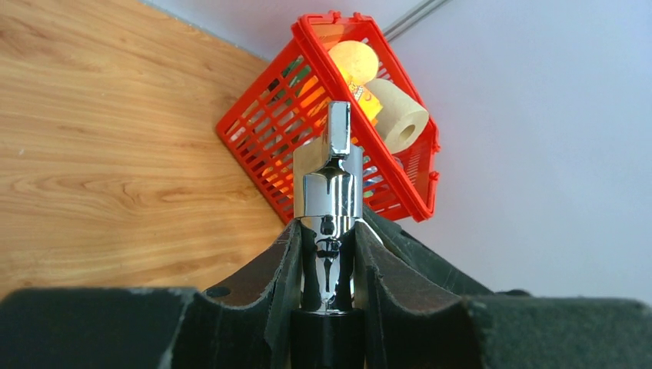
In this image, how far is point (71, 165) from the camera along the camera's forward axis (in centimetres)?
34.6

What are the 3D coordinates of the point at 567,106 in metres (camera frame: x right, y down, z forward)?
(0.502, -0.173, 0.699)

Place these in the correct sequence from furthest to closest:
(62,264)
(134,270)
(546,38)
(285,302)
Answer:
(546,38) → (134,270) → (62,264) → (285,302)

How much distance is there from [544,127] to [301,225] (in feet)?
2.536

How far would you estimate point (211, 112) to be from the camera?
555 mm

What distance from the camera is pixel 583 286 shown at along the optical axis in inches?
26.77

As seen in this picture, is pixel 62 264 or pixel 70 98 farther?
pixel 70 98

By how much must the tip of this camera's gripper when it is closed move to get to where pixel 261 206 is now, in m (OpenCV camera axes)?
(-0.117, 0.014, 0.405)

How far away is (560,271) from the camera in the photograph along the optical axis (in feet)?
2.301

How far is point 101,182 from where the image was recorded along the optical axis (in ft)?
1.193

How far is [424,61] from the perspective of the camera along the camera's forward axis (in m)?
0.861

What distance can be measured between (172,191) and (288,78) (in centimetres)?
21.3

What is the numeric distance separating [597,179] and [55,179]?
890 mm

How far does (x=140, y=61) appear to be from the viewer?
0.481 metres

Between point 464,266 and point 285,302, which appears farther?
point 464,266

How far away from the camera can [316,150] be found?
12.9 centimetres

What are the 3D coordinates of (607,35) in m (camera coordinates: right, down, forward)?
(0.559, -0.309, 0.667)

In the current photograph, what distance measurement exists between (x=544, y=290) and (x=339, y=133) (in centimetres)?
79.4

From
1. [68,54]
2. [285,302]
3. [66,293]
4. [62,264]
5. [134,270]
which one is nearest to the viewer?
[66,293]

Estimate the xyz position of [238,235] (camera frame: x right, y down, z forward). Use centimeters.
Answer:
(-13.7, 7.1, 49.0)

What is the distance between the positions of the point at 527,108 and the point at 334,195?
775 mm

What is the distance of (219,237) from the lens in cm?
46.1

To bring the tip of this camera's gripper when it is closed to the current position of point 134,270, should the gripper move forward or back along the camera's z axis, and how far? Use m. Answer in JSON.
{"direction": "forward", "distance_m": 0.204}

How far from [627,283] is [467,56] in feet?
1.934

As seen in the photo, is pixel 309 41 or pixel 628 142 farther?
pixel 628 142

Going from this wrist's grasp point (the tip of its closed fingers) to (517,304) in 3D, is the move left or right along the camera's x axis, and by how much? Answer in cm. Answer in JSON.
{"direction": "right", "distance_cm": 2.0}

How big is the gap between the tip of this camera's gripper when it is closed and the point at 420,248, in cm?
8.0
